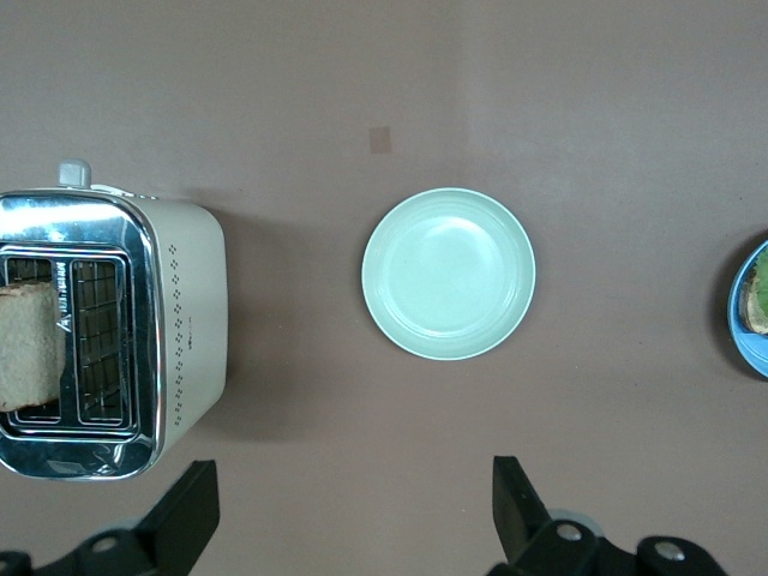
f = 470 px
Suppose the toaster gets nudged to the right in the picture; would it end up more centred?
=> yes
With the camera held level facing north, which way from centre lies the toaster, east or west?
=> west
